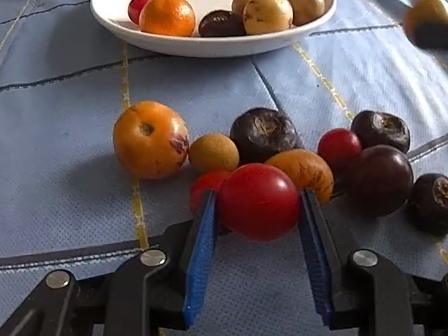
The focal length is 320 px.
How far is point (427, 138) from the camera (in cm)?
22.2
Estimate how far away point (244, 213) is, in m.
0.11
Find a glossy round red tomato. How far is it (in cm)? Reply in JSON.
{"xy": [258, 202], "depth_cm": 11.0}
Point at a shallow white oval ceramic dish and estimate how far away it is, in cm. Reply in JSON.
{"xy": [118, 29], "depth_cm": 22.7}
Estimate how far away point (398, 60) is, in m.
0.30
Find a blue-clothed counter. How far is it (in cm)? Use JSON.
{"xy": [30, 70], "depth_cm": 24.1}
